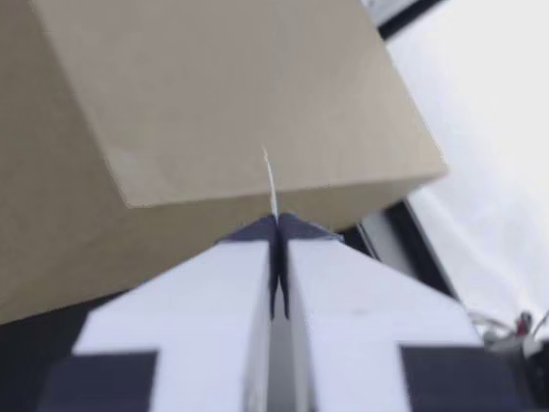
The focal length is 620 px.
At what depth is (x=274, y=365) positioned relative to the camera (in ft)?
1.38

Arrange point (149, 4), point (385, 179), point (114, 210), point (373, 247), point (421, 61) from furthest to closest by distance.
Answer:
point (421, 61)
point (373, 247)
point (385, 179)
point (149, 4)
point (114, 210)

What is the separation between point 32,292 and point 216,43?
143 mm

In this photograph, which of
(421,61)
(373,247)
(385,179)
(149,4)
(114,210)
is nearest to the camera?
(114,210)

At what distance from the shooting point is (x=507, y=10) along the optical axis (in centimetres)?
69.6

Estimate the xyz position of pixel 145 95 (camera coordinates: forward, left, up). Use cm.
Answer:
(23.4, 4.9, 4.2)

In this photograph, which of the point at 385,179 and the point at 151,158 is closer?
the point at 151,158

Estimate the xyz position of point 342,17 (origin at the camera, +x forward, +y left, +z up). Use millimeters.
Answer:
(497, -55, 153)

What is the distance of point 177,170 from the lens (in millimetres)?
227

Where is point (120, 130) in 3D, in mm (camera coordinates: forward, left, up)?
(213, 53, 26)

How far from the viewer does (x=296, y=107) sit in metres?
0.34

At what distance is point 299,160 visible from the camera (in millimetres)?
307

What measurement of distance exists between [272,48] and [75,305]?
17.6 cm

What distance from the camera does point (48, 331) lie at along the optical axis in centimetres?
30.0

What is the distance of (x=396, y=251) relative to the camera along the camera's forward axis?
26.65 inches

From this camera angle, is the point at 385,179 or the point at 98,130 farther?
the point at 385,179

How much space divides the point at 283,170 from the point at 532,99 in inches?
22.18

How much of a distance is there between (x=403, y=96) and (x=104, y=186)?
1.217 feet

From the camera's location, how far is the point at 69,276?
248 millimetres

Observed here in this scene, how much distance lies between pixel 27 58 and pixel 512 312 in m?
0.82

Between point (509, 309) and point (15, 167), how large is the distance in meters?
0.80

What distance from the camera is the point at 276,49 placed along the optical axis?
35.6 centimetres

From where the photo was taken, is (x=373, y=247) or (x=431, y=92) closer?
(x=373, y=247)
